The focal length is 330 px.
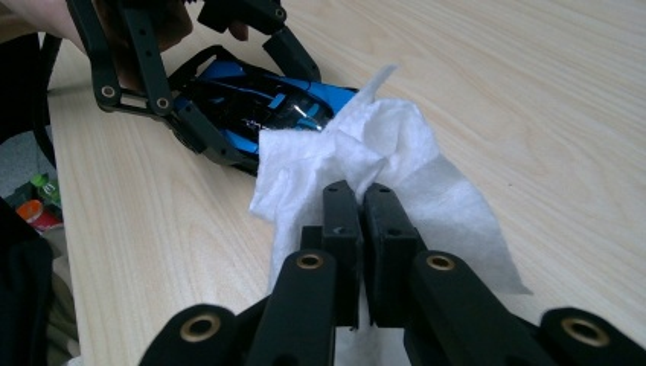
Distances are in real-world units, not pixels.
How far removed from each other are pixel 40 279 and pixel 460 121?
359 mm

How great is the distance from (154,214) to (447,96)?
192mm

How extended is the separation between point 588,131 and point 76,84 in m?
0.387

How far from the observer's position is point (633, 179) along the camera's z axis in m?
0.156

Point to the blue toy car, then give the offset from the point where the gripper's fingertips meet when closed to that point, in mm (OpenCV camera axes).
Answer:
(259, 98), offset (-45, -55, 76)

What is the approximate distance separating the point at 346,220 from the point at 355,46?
211 millimetres

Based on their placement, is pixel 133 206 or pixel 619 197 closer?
pixel 619 197

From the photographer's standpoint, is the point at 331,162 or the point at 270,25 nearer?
the point at 331,162

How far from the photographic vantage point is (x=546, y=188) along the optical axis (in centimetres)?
16.1

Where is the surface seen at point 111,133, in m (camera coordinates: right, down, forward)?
(-0.156, -0.037, 0.244)

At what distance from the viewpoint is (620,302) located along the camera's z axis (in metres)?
0.128

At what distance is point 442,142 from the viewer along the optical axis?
0.616 ft

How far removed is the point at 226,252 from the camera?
0.170 meters

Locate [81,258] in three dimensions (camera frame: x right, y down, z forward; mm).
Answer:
(-135, 42, 183)

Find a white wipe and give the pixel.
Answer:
(381, 153)

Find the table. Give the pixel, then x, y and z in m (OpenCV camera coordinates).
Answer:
[534, 75], at (0.133, -0.067, 0.207)

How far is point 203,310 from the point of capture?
57 mm

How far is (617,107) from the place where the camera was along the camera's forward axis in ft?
0.595

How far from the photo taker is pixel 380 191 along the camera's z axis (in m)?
0.099

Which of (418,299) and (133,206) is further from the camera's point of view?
(133,206)
